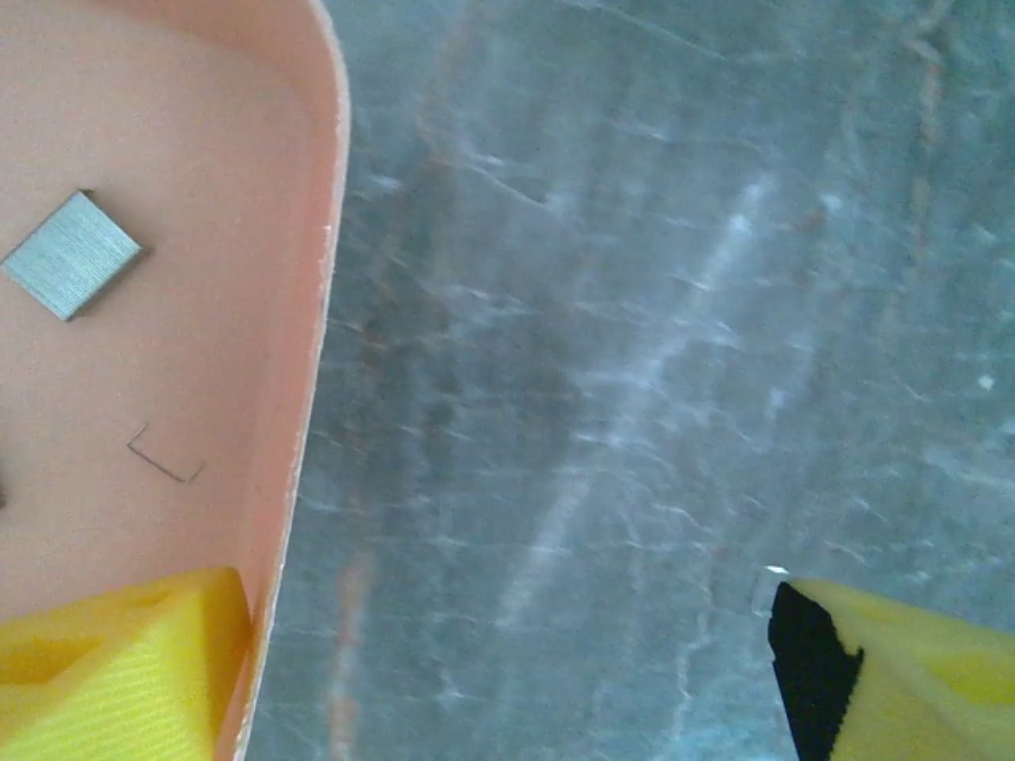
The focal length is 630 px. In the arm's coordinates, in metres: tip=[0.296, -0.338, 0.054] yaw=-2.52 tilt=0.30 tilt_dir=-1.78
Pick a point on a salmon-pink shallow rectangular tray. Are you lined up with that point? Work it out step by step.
Salmon-pink shallow rectangular tray: at (195, 114)
Going straight down, the gripper lands at: (467, 504)
Error right in the picture ≈ -0.042 m
Error up in the picture ≈ 0.075 m
Picture right, in the arm's axes = (cos(yaw), sin(yaw)) = (cos(-2.52), sin(-2.52)) = (-0.813, -0.582)
Picture up, in the arm's axes = (-sin(yaw), cos(yaw)) = (0.582, -0.813)
Move = error right × picture right + error up × picture up = -0.042 × (-0.813, -0.582) + 0.075 × (0.582, -0.813) = (0.078, -0.037) m
New position = tip + move = (0.296, -0.338) + (0.078, -0.037) = (0.374, -0.375) m
Length of the move = √(0.078² + (-0.037)²) = 0.086 m
Lined up (within 0.02 m)? 0.086 ≥ 0.02, so no
